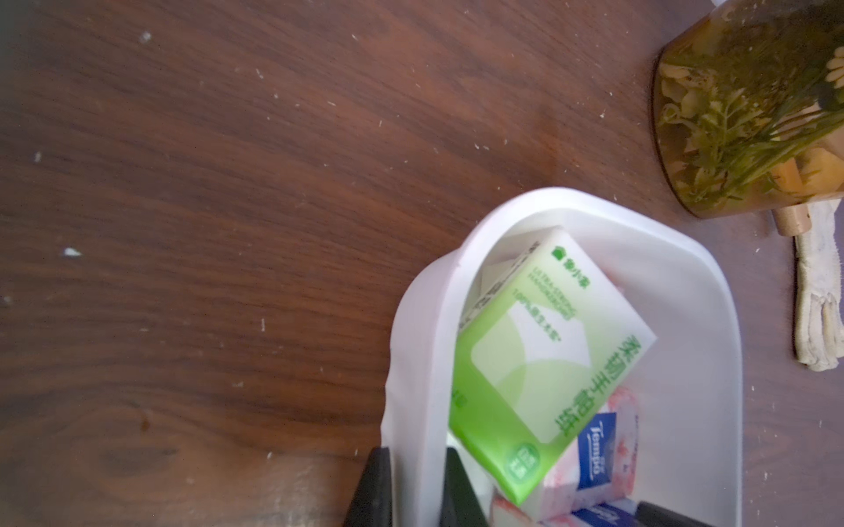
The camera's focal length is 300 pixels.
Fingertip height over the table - 3.9 centimetres
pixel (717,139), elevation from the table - 3.1 centimetres
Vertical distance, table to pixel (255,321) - 0.0 centimetres
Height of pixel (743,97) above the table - 4.7 centimetres
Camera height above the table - 12.6 centimetres
